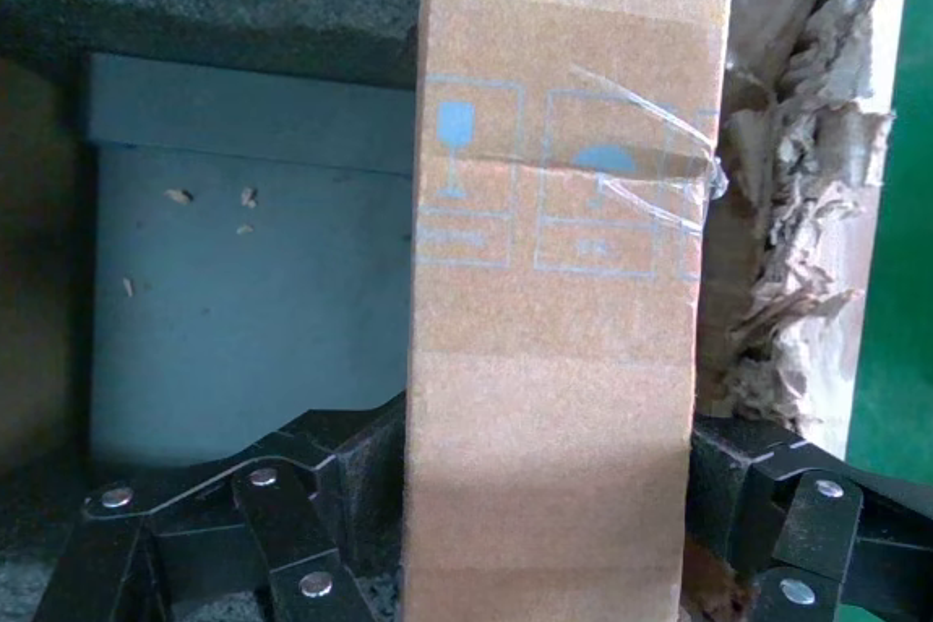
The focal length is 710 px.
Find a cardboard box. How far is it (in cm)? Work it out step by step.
Pixel: (571, 47)
Endpoints: (414, 321), (692, 329)
Size in the image = sqrt((692 - 414)^2 + (329 - 321)^2) = 278 px
True size: about 4.9 cm
Distance from the camera = focal length * true size / size in the image = 710 * 4.9 / 278 = 12.5 cm
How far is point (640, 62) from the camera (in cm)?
12.0
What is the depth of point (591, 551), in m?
0.13
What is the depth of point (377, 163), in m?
0.35
